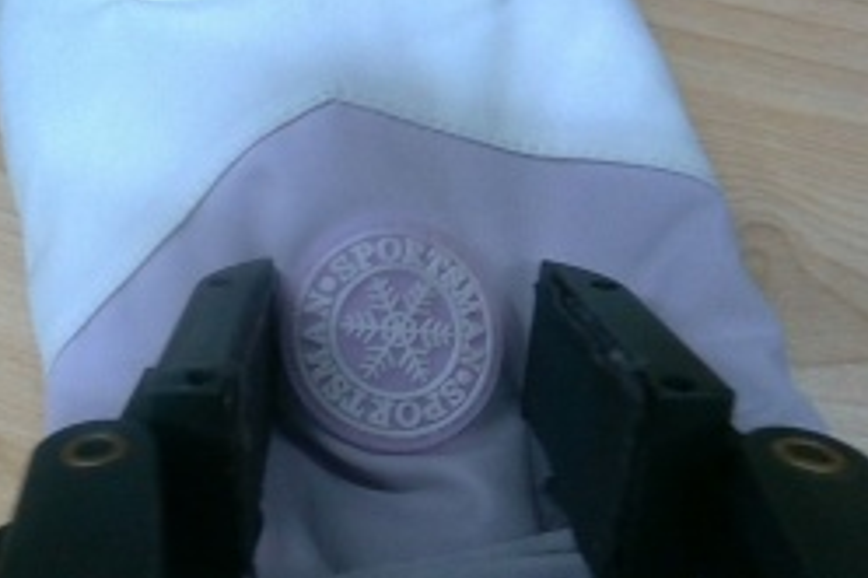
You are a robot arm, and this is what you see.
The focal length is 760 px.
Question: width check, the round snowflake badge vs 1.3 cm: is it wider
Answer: yes

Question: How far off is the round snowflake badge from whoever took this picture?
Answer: 9 cm

